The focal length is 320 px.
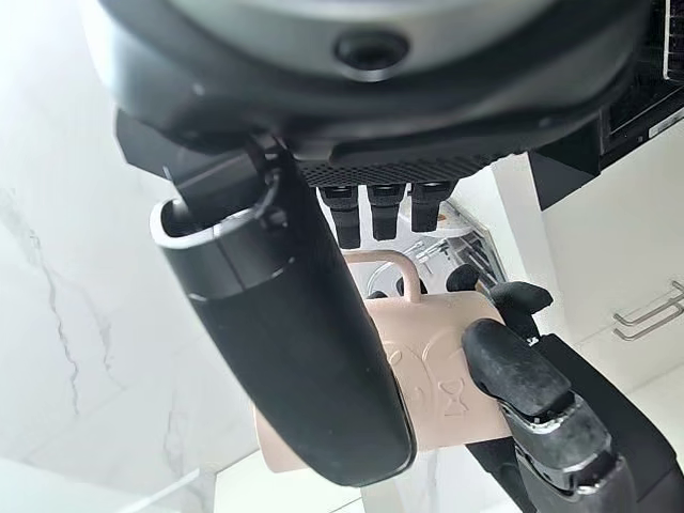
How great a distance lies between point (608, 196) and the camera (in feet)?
1.440

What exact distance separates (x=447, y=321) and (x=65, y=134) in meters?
0.823

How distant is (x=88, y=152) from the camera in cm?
66.0

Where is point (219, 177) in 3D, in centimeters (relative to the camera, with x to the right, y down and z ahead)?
(-2.0, -1.5, 5.5)

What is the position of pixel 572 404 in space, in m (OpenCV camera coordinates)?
(0.083, 0.049, 0.115)

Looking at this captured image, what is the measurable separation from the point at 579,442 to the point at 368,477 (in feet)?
0.268

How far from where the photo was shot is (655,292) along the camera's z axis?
0.590 metres

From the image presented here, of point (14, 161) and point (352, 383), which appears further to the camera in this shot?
point (14, 161)

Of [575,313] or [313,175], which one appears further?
[575,313]

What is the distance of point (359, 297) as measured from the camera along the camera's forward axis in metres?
0.075

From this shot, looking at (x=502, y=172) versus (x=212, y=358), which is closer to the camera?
(x=502, y=172)

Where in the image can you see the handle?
(410, 280)

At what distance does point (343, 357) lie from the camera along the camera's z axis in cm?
7.0

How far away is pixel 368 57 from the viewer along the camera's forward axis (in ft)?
0.144

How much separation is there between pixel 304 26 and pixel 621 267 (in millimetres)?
677

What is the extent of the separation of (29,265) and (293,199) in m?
0.958

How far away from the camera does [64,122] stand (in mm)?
630

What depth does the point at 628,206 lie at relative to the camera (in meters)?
0.457
